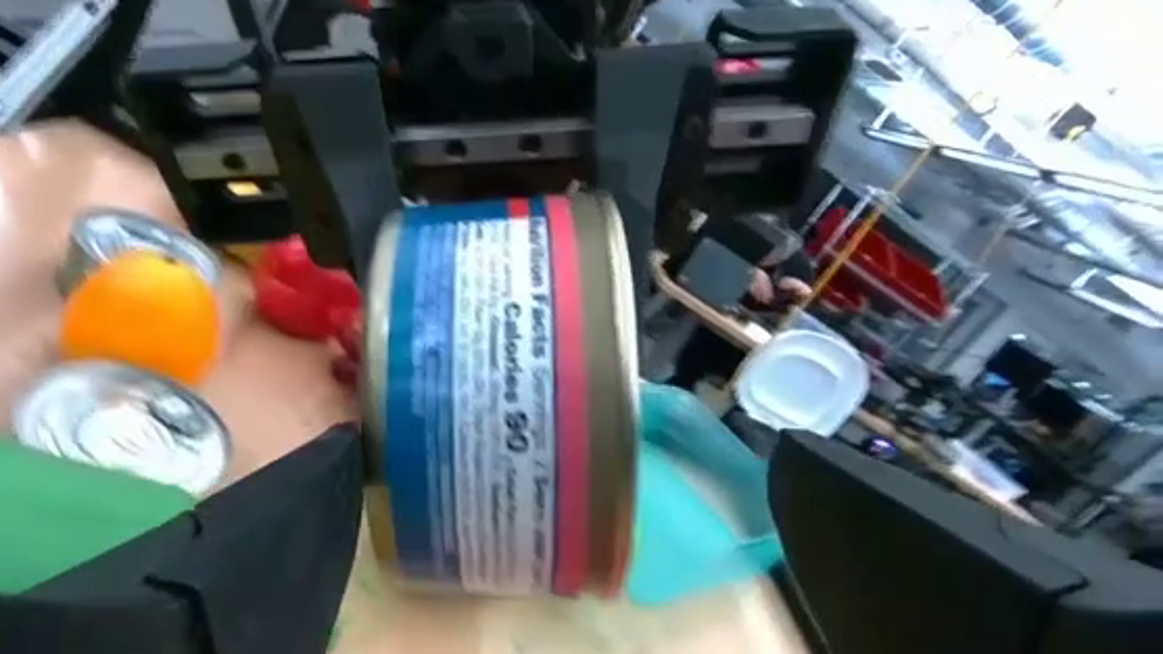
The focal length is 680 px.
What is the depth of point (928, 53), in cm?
413.0
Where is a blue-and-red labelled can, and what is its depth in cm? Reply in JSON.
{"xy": [502, 352], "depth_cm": 10.7}
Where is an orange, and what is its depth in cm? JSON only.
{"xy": [145, 312], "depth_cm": 31.5}
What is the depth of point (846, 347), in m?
2.132
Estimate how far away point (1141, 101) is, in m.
3.572
